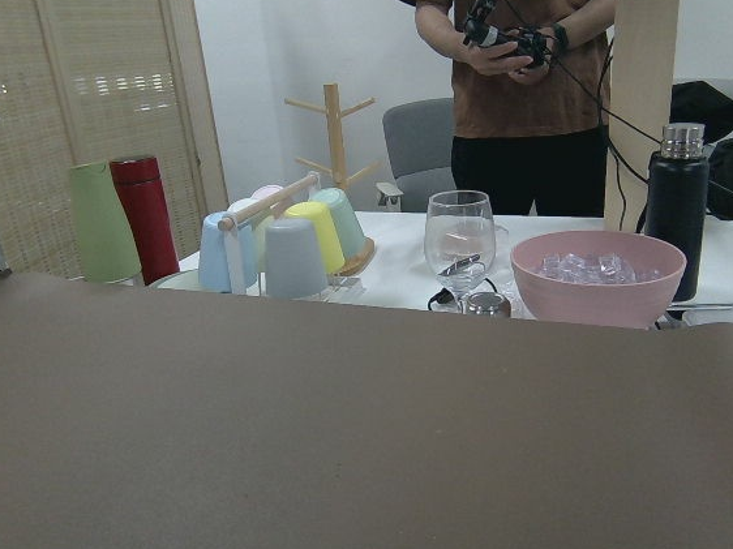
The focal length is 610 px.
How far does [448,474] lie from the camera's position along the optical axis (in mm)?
369

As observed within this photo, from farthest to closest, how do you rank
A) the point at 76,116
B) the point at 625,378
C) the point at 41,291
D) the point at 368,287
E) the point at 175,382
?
the point at 76,116
the point at 368,287
the point at 41,291
the point at 175,382
the point at 625,378

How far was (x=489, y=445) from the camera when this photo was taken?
0.391m

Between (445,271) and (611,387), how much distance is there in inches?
8.98

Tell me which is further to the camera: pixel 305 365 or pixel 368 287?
pixel 368 287

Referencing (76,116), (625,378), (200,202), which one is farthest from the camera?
(200,202)

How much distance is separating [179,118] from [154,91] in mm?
124

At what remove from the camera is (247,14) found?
2526 mm

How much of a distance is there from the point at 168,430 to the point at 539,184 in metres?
1.214

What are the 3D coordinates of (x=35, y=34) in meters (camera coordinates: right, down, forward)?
(-0.753, -0.548, 1.401)

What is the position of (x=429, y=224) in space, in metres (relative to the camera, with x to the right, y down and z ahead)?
(0.066, -0.052, 0.630)

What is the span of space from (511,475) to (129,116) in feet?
5.326

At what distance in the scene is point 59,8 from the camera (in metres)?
1.459

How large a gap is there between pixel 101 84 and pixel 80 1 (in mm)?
197

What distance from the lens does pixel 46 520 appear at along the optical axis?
1.192 feet

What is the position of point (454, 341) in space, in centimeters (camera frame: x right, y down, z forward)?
(7.7, 5.8, 52.7)

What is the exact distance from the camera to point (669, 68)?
3.179ft

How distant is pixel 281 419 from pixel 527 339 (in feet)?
0.722

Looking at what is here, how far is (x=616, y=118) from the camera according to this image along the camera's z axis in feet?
3.310

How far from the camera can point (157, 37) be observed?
69.51 inches

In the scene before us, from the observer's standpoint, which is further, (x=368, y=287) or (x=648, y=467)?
(x=368, y=287)

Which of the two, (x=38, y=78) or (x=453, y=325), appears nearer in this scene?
(x=453, y=325)

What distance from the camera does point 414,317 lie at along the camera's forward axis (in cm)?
57.9
